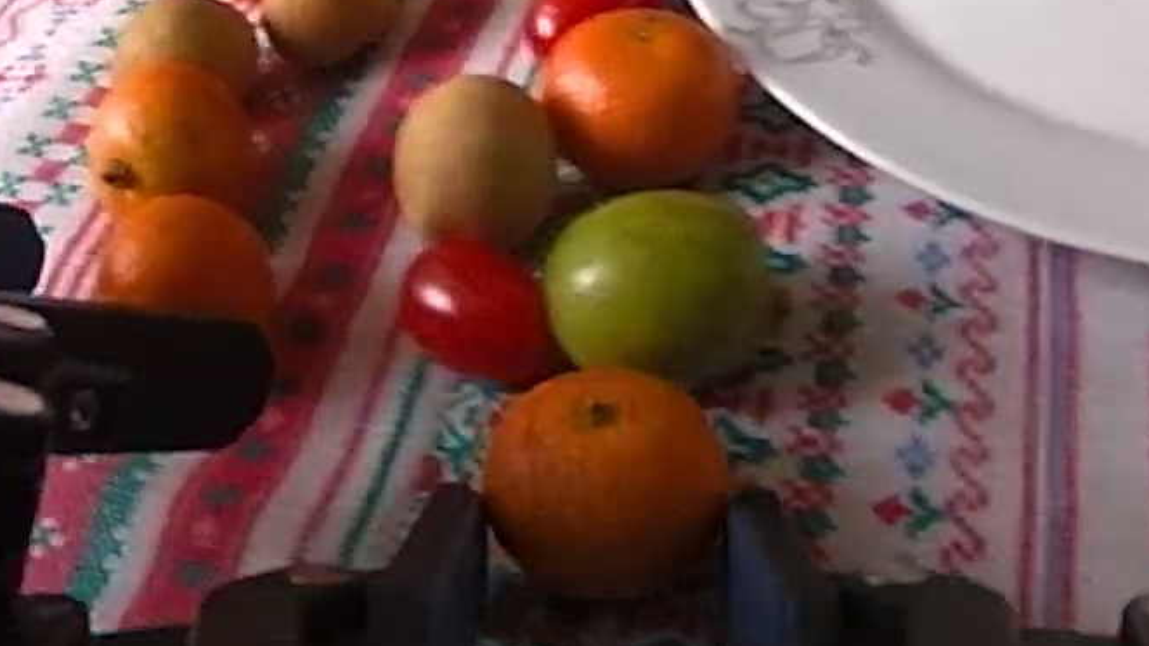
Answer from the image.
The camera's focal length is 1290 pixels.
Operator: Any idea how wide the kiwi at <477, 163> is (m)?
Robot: Best guess: 0.026 metres.
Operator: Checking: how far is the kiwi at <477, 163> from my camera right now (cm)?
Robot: Approximately 20.1 centimetres.
